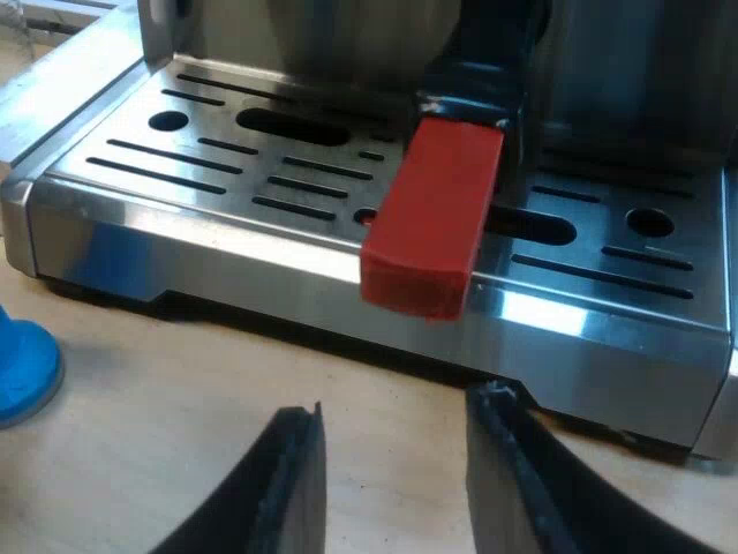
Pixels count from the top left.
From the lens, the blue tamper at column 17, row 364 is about 279 mm away.
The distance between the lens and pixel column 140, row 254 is 292 mm.
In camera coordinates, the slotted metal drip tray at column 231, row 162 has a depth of 312 mm.
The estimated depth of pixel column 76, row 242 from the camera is 299 mm.
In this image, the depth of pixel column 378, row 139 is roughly 330 mm.
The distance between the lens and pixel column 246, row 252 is 278 mm.
